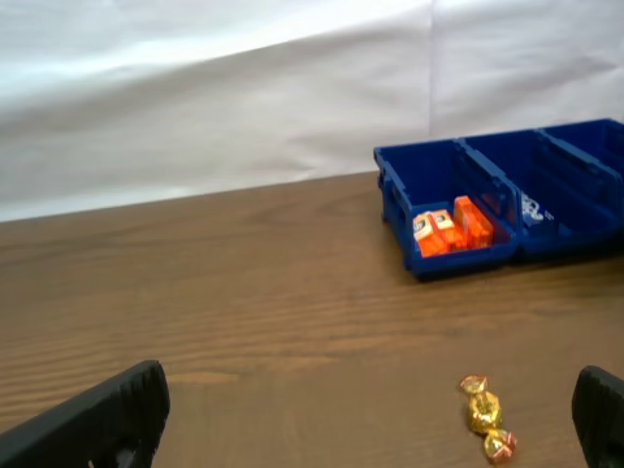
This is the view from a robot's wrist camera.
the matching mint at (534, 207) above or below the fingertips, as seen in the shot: Above.
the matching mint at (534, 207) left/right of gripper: Right.
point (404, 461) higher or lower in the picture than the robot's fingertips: Lower.
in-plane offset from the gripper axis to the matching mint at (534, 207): Right 161 mm / down 98 mm.
